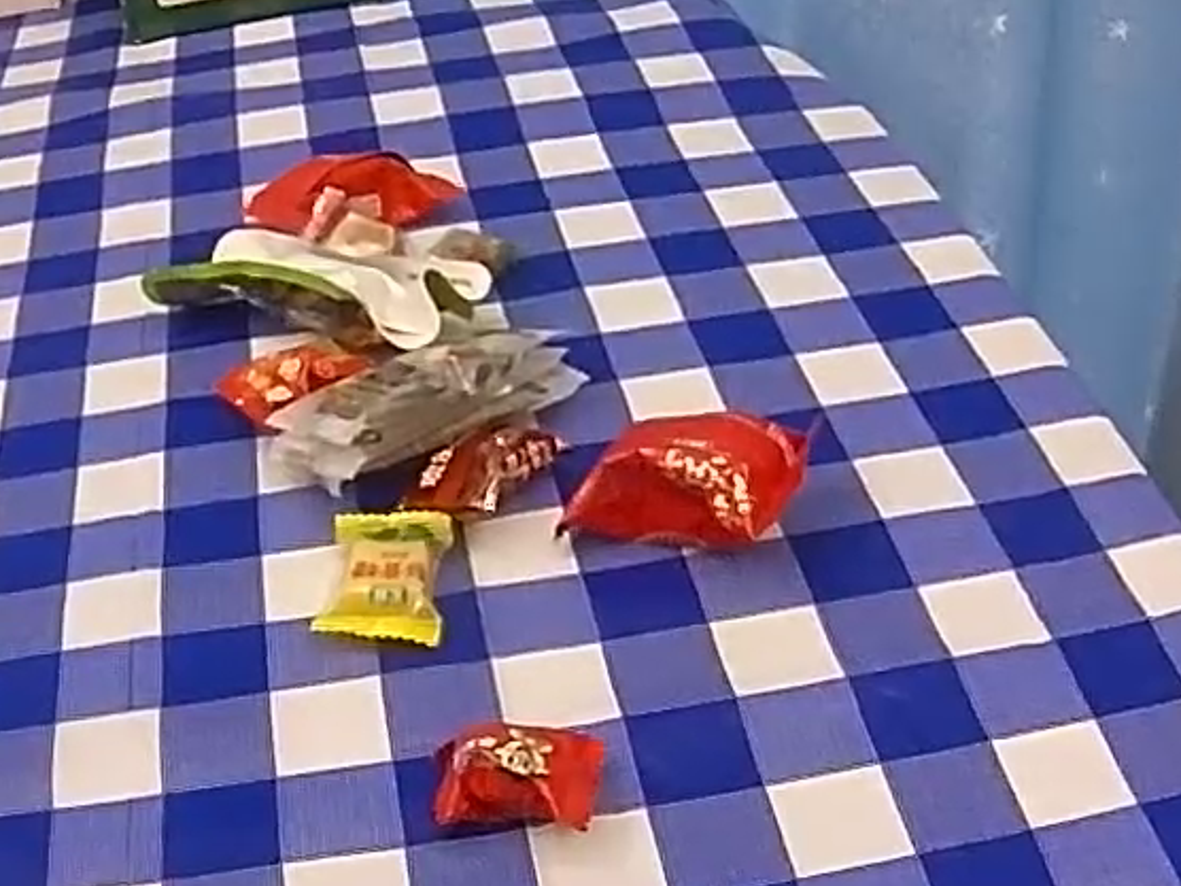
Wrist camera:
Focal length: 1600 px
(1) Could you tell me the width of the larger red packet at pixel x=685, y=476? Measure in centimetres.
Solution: The larger red packet at pixel x=685, y=476 has a width of 3.4 cm.
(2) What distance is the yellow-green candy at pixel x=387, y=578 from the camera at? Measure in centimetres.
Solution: Along the camera's viewing axis, the yellow-green candy at pixel x=387, y=578 is 40.7 cm out.
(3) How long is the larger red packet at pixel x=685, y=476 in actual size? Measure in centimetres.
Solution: The span of the larger red packet at pixel x=685, y=476 along its longest direction is 5.6 cm.
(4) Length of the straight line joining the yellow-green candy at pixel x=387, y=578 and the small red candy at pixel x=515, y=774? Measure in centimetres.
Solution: The distance of the yellow-green candy at pixel x=387, y=578 from the small red candy at pixel x=515, y=774 is about 8.0 cm.
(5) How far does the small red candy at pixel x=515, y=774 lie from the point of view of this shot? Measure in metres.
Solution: In camera coordinates, the small red candy at pixel x=515, y=774 has a depth of 0.346 m.
